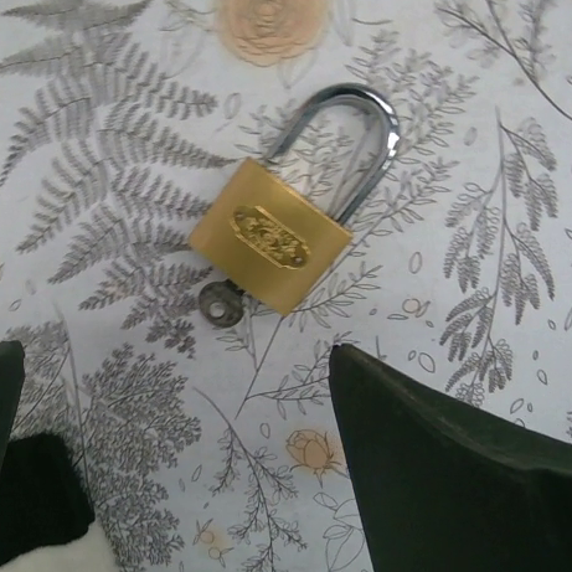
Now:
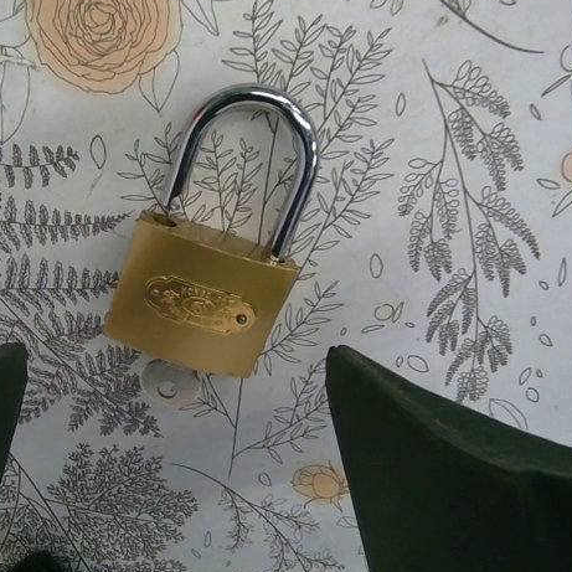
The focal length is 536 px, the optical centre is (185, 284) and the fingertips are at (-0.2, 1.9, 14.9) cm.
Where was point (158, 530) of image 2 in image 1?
[158, 449]
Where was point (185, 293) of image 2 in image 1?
[262, 223]
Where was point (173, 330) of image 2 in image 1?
[242, 251]
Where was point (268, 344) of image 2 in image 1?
[308, 302]
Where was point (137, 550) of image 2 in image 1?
[133, 463]
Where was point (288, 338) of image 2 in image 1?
[326, 303]
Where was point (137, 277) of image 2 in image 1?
[229, 202]
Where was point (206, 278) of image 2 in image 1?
[282, 218]
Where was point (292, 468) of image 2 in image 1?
[292, 427]
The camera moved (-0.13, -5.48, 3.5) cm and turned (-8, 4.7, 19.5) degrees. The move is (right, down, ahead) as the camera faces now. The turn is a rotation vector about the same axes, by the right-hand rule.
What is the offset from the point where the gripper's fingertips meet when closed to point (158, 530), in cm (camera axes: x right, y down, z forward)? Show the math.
Same point in image 1: (158, 449)
Lens distortion: small
Corrected for the turn = (158, 449) rotated by (8, -4.7, -19.5) degrees = (159, 379)
Shift in y = 379 - 530 = -151 px
Pixels from centre = 379 - 284 = 95 px
Depth = (focal length * move down - pixels from centre * move ahead) / shift = (536 * (-5.48) - 95 * 3.5) / (-151) = (-2937.28 - 332.5) / (-151) = -3269.78 / (-151) = 21.7 cm
Right of the camera = (x - centre x) * depth / focal length = (158 - 185) * 21.7 / 536 = -1.1 cm
Down from the camera = (y - centre y) * depth / focal length = (530 - 284) * 21.7 / 536 = 10.0 cm
Offset = (right, down, depth) - fingertips = (-1.1, 10.0, 21.7) - (-0.2, 1.9, 14.9) = (-0.9, 8.1, 6.8) cm
Between the fingers? no
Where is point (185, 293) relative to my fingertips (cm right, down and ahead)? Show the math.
Same point in image 1: (262, 223)
Lens distortion: small
Corrected for the turn = (262, 223) rotated by (8, -4.7, -19.5) degrees = (182, 132)
Shift in y = 132 - 293 = -161 px
Pixels from centre = 132 - 284 = -152 px
Depth = (focal length * move down - pixels from centre * move ahead) / shift = (536 * (-5.48) - (-152) * 3.5) / (-161) = (-2937.28 - (-532)) / (-161) = -2405.28 / (-161) = 14.9 cm
Right of the camera = (x - centre x) * depth / focal length = (185 - 185) * 14.9 / 536 = 0.0 cm
Down from the camera = (y - centre y) * depth / focal length = (293 - 284) * 14.9 / 536 = 0.3 cm
Offset = (right, down, depth) - fingertips = (0.0, 0.3, 14.9) - (-0.2, 1.9, 14.9) = (0.2, -1.6, 0.0) cm
Between the fingers? maybe
